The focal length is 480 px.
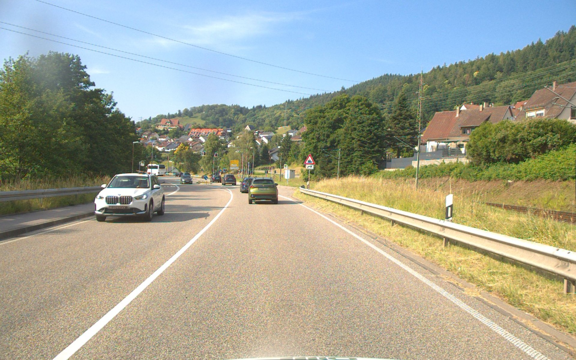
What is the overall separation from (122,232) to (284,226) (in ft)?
15.8

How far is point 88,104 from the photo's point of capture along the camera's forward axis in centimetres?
5469

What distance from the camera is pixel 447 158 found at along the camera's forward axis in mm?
70858

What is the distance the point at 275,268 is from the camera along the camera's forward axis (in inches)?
325

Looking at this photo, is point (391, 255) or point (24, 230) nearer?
point (391, 255)

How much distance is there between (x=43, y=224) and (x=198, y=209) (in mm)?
8933

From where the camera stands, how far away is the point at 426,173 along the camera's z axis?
2855 inches

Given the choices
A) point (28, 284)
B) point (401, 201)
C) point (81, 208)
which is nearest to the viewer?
point (28, 284)

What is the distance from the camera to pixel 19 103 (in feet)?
94.3

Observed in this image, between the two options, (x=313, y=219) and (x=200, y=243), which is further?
(x=313, y=219)

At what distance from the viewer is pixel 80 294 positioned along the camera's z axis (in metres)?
6.29

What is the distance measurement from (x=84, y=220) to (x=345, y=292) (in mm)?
13277

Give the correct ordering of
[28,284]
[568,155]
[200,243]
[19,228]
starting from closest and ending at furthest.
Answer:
[28,284] < [200,243] < [19,228] < [568,155]

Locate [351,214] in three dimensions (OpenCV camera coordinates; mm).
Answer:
(2154, 1293, 17849)

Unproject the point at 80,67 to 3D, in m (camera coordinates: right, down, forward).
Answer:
(-24.96, -12.32, 56.90)

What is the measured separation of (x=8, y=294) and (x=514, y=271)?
22.5 ft

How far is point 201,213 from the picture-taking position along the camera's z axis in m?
20.9

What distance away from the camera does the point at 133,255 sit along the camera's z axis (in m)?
9.53

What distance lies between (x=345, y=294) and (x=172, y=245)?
5.67m

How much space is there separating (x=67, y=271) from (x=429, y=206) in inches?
462

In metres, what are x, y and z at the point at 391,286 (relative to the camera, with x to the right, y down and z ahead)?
(1.40, 1.49, 6.92)

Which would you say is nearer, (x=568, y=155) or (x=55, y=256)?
(x=55, y=256)

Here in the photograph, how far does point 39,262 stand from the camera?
28.9 feet
